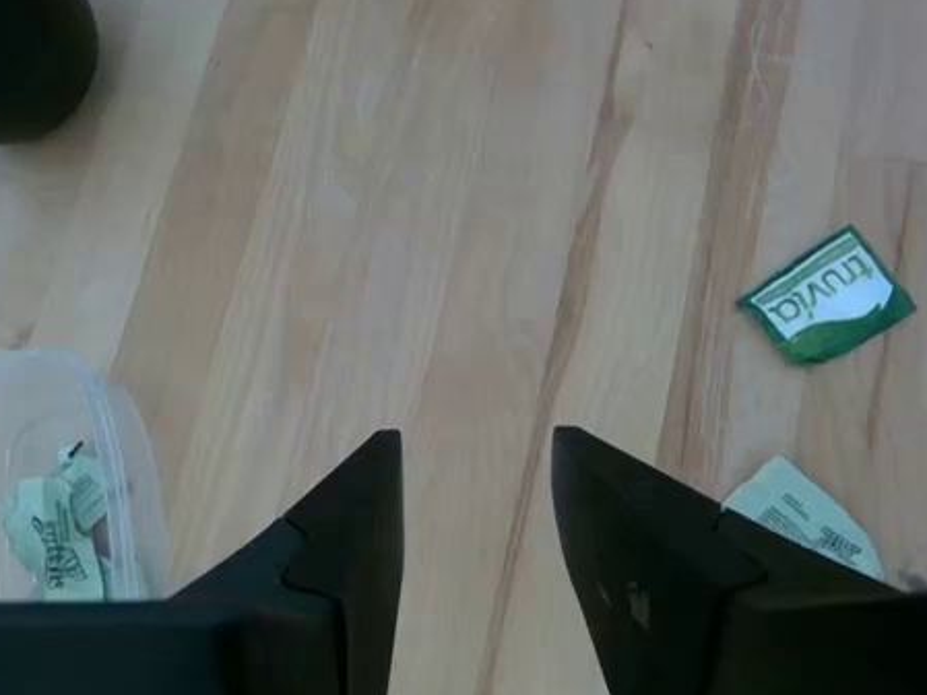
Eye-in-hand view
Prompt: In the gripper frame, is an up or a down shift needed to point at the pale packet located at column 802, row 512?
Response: down

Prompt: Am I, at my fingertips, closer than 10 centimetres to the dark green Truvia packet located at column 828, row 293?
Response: no

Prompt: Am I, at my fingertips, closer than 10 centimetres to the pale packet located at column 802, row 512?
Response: no

